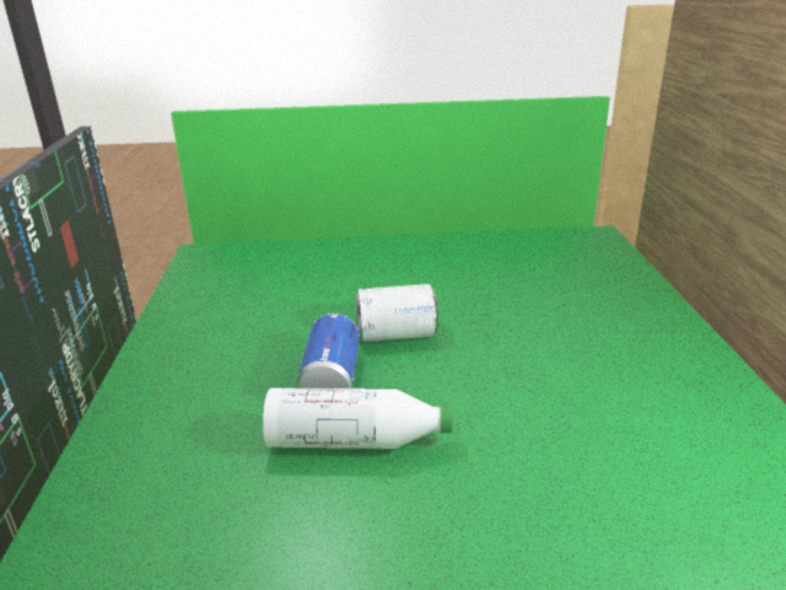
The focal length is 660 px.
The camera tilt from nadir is 62°.
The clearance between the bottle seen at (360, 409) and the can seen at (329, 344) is 2.6 cm.
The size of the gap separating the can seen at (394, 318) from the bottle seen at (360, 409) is 15.3 cm.
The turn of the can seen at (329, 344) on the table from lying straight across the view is 88°.
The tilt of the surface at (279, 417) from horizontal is 51°.
